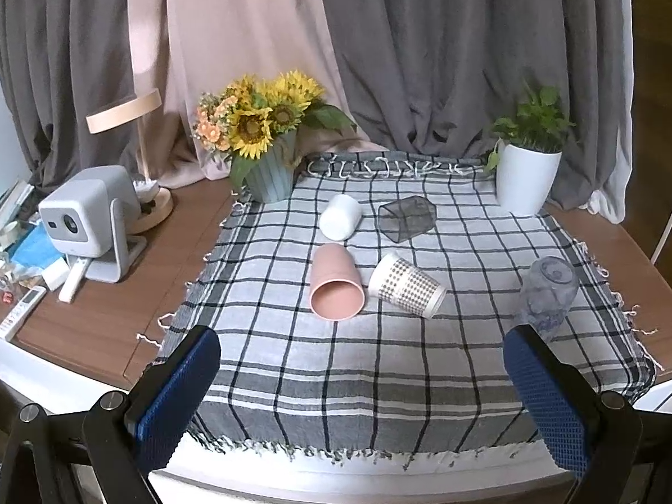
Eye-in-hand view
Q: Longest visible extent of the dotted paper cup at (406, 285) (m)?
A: Roughly 0.103 metres at its longest.
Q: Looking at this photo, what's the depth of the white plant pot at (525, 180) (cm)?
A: It's about 63.9 centimetres away.
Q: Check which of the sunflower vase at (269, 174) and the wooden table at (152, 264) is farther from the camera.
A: The sunflower vase is more distant.
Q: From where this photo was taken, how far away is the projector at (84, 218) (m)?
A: The camera is 0.430 metres from the projector at (84, 218).
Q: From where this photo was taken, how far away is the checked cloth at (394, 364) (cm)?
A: Maybe 40.6 centimetres.
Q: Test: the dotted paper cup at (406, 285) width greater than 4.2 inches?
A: no
